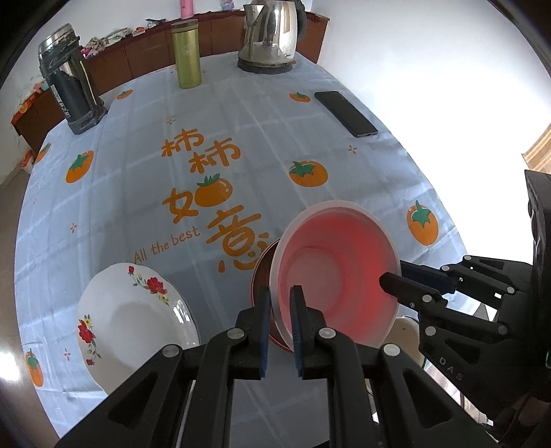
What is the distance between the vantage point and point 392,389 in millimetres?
46

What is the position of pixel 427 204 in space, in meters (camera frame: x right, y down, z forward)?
(0.292, -0.064, 0.336)

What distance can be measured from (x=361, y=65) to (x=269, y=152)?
6.204 feet

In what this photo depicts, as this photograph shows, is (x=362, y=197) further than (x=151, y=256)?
Yes

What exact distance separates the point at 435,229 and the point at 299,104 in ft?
1.23

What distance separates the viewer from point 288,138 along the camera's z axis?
344mm

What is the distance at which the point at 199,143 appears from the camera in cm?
32.2

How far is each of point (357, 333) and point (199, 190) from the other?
269 millimetres

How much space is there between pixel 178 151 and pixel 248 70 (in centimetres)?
33.6

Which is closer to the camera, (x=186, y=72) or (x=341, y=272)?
(x=341, y=272)

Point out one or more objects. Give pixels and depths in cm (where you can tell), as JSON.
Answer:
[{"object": "persimmon-print tablecloth", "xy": [241, 138], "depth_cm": 33.2}, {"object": "reddish-brown dish", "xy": [263, 275]}, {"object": "flowered white plate", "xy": [130, 309], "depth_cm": 20.1}, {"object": "pink translucent bowl", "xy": [330, 272], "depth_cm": 18.4}]

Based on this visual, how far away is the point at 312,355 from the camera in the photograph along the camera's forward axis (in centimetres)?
7.0

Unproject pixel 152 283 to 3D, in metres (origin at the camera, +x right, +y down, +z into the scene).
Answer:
(-0.136, 0.050, 0.198)

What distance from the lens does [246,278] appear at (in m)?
0.25

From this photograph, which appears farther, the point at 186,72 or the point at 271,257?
the point at 186,72

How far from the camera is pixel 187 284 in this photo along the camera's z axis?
0.785 feet

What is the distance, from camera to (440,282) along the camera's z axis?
12.4cm

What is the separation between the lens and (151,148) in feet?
1.02
